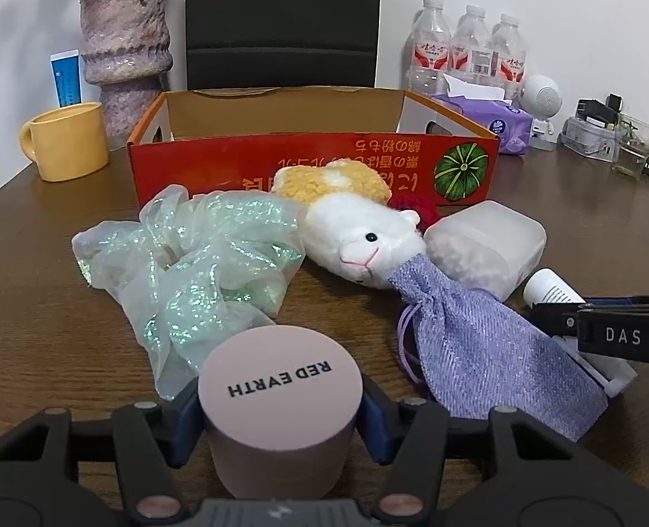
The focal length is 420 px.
The yellow mug at (65, 141) lies at a distance from the purple drawstring pouch at (490, 349) of about 46.4 centimeters.
Relative to the shimmery green gauze bag at (196, 272), the black paper bag at (281, 0) is further back by 26.9 centimeters.
In the real scene, the black paper bag at (281, 0) and the pink round jar at (279, 400) are separated by 51.5 centimeters, point to point.
The z-distance from the camera to the purple drawstring pouch at (490, 349) is 20.0 centimeters.
